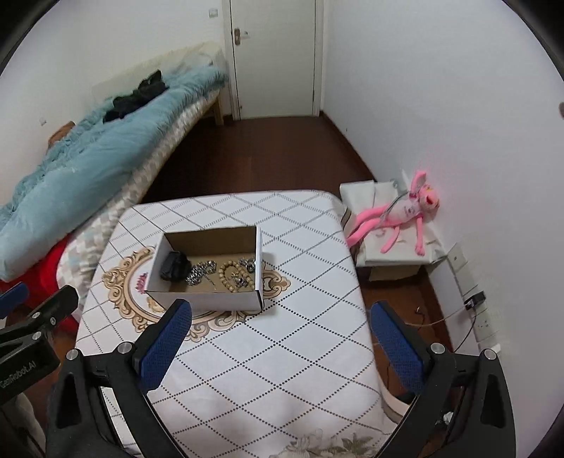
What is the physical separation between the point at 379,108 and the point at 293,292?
43.24 inches

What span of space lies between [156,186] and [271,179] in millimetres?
794

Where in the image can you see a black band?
(173, 267)

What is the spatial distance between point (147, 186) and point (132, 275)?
0.416 meters

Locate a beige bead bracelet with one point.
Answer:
(231, 277)

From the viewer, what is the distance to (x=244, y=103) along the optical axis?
1.882 m

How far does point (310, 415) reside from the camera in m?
0.221

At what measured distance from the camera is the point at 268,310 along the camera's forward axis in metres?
0.328

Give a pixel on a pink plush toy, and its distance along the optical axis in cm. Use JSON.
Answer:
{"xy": [405, 215], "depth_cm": 71.3}

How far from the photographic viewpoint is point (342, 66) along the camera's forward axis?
1.219 meters

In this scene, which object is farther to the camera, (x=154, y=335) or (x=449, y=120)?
(x=449, y=120)

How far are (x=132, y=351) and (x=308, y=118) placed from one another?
238.7cm

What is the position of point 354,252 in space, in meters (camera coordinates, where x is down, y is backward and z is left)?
(0.044, -0.730, -0.259)

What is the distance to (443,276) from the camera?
0.634 metres

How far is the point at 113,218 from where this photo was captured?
48.3cm

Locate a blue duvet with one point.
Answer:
[88, 159]

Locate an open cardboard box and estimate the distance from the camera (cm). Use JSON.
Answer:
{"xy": [208, 299], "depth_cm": 28.9}

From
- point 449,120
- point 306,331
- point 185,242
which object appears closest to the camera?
point 306,331

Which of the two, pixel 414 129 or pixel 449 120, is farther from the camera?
pixel 414 129

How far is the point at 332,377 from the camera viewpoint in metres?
0.256

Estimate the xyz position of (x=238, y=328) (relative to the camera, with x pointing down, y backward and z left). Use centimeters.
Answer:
(13.5, -30.8, 6.4)

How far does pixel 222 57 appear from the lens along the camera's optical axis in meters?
1.408

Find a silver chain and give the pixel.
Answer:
(200, 273)
